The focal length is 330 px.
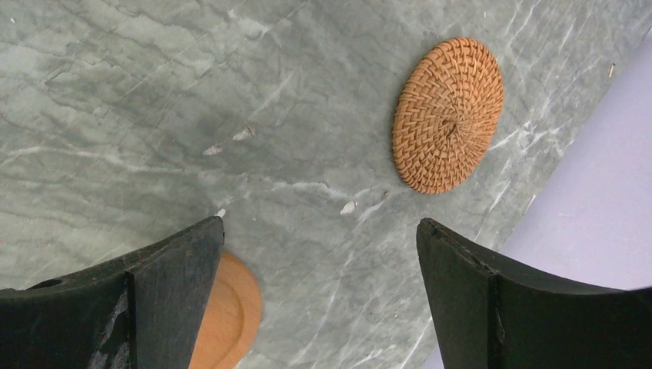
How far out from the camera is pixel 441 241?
0.376 ft

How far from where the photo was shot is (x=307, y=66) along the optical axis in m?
0.15

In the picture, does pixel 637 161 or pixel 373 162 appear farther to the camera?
pixel 637 161

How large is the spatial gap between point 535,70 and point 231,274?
0.26 m

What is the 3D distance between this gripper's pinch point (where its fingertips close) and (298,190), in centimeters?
3.1

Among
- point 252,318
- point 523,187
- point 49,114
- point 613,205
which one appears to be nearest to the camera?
point 49,114

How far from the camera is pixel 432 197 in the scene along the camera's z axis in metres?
0.24

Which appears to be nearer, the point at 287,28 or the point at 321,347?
the point at 287,28

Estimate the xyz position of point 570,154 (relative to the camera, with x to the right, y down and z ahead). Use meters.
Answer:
(0.249, -0.030, 0.346)

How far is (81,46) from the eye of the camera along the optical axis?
0.358ft

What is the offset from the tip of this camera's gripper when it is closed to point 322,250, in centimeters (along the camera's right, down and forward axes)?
(0.0, 2.1, 4.7)

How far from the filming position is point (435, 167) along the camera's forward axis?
21.7 cm

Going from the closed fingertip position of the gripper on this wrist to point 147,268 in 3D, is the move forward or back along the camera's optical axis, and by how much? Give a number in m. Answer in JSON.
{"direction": "back", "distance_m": 0.060}

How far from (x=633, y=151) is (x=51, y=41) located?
1.520ft

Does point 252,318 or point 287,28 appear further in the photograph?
point 252,318

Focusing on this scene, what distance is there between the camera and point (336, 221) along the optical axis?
195mm

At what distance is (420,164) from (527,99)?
0.12 meters

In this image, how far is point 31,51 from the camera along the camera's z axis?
4.07 inches

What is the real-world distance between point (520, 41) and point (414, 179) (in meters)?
0.13

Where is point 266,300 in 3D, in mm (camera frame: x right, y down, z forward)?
(-37, 66, 187)

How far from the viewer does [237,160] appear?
151 millimetres

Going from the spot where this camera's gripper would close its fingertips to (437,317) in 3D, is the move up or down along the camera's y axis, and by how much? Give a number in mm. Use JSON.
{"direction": "down", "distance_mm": 30}

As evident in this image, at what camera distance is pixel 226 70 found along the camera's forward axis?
136mm

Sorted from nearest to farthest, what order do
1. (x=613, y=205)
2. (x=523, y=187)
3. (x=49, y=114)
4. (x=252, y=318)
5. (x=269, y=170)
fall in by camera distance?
(x=49, y=114) < (x=269, y=170) < (x=252, y=318) < (x=523, y=187) < (x=613, y=205)

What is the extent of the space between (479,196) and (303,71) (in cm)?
18.6

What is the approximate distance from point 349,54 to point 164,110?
88 millimetres

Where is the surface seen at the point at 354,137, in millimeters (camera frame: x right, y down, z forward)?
(12, -25, 182)
